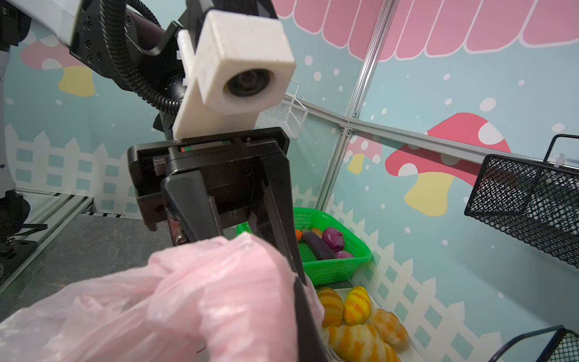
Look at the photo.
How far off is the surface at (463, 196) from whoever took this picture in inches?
About 18.8 inches from the camera.

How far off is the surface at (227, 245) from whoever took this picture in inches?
About 3.2 inches from the camera.

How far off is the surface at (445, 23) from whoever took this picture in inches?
About 22.2 inches from the camera.

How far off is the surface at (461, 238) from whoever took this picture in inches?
About 18.6 inches from the camera.

